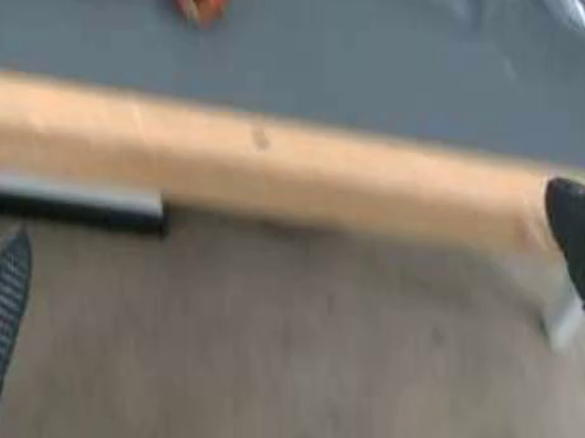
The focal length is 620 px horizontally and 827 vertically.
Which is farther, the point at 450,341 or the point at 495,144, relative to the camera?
the point at 450,341

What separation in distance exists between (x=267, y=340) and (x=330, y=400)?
0.487 ft

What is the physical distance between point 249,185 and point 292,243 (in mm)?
1115

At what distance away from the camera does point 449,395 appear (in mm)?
1265

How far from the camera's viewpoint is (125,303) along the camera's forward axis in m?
1.209

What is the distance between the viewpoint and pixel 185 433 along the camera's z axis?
109.6 cm

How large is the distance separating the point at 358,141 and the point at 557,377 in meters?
1.207

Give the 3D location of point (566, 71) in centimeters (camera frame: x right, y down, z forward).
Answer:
(15.1, -6.2, 35.9)

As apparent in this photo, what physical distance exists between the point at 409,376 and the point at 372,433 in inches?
5.44

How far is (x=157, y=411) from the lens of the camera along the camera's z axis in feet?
3.633

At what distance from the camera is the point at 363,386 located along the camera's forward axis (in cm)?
123.0

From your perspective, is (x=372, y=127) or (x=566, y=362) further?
(x=566, y=362)

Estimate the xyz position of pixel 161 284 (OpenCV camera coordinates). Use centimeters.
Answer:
(-26.8, 10.0, 125.4)

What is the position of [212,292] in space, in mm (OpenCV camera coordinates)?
(-166, 111, 1269)

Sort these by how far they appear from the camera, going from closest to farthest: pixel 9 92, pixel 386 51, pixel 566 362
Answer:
1. pixel 9 92
2. pixel 386 51
3. pixel 566 362

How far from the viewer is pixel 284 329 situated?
4.144ft

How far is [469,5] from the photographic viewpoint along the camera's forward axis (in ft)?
1.248

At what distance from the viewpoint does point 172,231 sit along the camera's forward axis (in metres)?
1.335

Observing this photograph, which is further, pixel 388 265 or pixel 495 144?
pixel 388 265

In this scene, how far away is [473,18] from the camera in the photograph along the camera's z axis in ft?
1.225

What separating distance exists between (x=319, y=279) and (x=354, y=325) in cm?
10.7

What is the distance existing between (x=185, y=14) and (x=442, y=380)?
107.4cm

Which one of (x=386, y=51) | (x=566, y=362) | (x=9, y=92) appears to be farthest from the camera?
(x=566, y=362)
